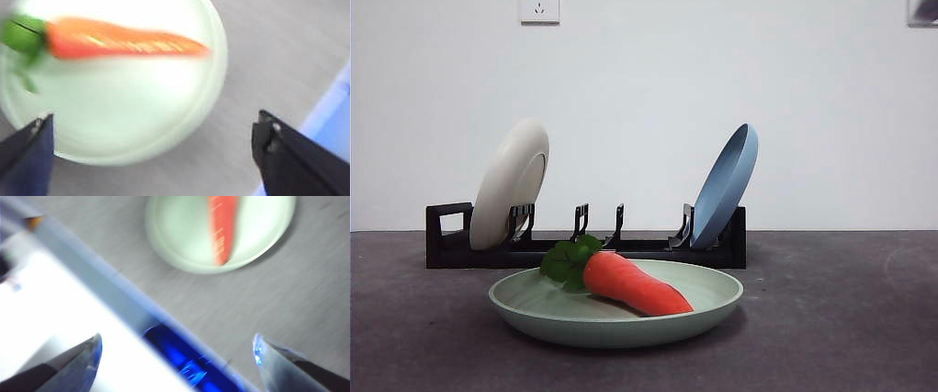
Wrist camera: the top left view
**Question:** Gripper needs to go left or right to reach the plate @ (115, 116)? Answer in JSON.
**Answer:** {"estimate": "left"}

**Question:** From the tips of the fingers, how far forward along the approach axis is the plate @ (115, 116)? [cm] No need to be exact. Answer in JSON.
**Answer:** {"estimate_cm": 26}

